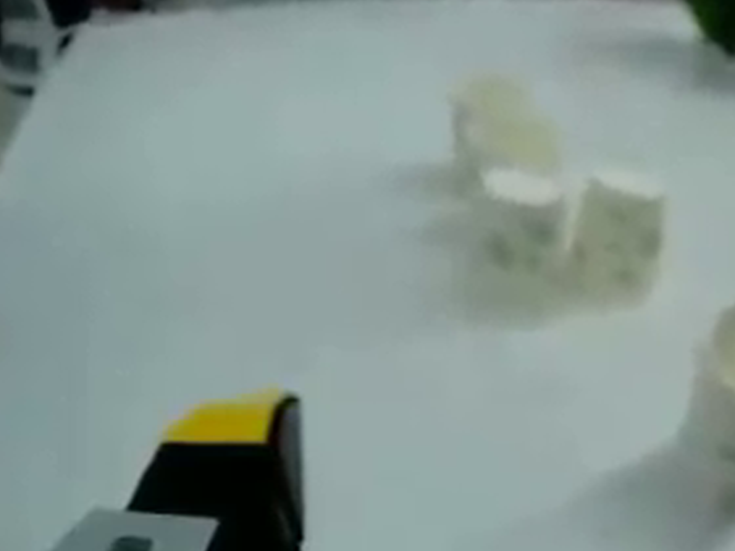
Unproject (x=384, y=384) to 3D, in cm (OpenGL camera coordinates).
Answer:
(0.7, -6.1, -31.6)

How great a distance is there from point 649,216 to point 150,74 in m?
0.68

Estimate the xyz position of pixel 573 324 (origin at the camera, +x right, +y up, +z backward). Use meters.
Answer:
(0.129, -0.033, -0.340)

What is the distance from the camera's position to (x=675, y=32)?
0.96m

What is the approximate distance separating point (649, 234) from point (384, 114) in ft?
1.17

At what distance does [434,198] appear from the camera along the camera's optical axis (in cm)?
46.3

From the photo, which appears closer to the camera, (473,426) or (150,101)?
(473,426)

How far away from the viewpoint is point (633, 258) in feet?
1.08

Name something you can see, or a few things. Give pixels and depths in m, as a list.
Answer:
- white table [269,200]: 0.469 m

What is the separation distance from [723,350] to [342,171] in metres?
0.37

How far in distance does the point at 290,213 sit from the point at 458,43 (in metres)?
0.53

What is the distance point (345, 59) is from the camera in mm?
752

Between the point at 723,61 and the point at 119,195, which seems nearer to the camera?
the point at 119,195

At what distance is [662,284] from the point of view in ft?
1.18

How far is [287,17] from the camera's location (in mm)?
953

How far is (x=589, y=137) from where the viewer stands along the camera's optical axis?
1.801ft

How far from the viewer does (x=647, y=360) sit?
0.31 meters

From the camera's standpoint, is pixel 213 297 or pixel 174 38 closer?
pixel 213 297
